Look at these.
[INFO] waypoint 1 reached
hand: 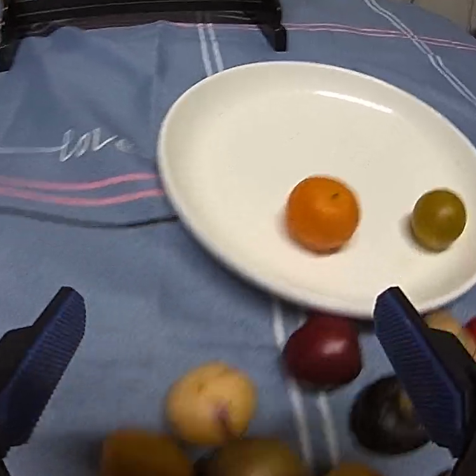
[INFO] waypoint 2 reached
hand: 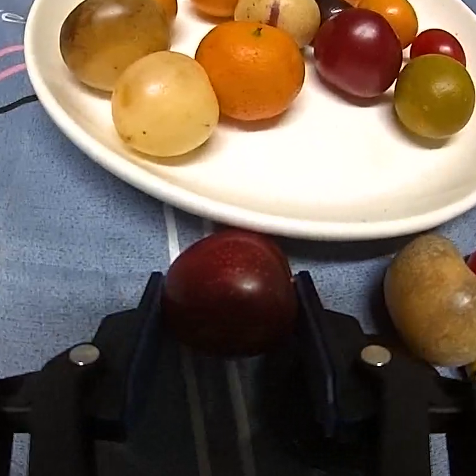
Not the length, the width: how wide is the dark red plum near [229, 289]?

My estimate is 34 millimetres.

